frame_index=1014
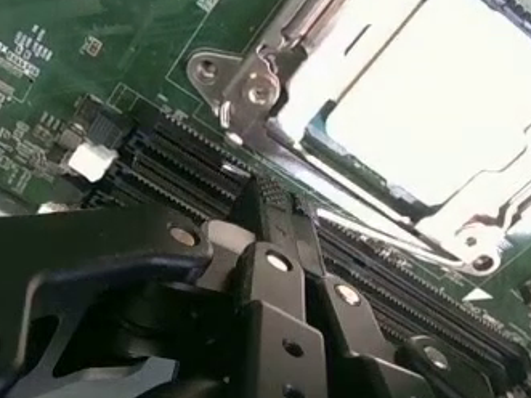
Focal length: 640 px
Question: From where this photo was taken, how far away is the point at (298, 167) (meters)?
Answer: Depth: 0.167 m.

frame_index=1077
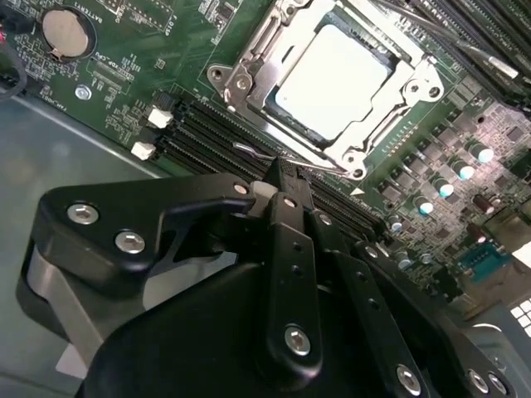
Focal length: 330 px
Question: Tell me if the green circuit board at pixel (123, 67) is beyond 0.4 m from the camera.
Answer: no

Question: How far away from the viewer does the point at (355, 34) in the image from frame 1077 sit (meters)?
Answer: Approximately 0.149 m.

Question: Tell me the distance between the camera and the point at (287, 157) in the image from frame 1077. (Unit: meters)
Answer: I'd say 0.184 m.

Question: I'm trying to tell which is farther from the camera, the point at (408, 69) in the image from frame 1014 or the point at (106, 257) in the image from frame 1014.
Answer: The more distant is the point at (408, 69) in the image from frame 1014.

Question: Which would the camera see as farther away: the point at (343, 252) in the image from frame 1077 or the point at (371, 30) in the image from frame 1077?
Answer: My answer is the point at (371, 30) in the image from frame 1077.

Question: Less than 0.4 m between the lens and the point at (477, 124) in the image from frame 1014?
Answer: yes

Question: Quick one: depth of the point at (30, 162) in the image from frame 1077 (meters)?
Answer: I'd estimate 0.179 m.

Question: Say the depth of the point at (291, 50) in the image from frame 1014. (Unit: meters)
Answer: The camera is 0.147 m from the point at (291, 50) in the image from frame 1014.

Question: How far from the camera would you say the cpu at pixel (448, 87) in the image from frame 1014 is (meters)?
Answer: 0.148 m.

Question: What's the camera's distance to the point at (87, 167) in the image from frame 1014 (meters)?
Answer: 0.149 m from the camera.

